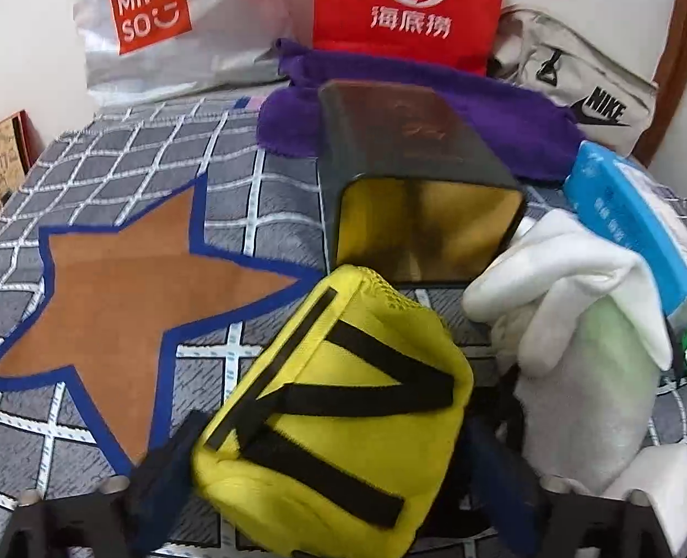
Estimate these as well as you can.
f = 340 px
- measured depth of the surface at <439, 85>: 36.3 cm
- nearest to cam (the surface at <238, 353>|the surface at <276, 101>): the surface at <238, 353>
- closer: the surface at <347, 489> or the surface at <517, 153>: the surface at <347, 489>
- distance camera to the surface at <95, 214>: 17.8 cm
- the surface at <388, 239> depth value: 13.6 cm
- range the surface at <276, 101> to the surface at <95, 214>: 14.5 cm
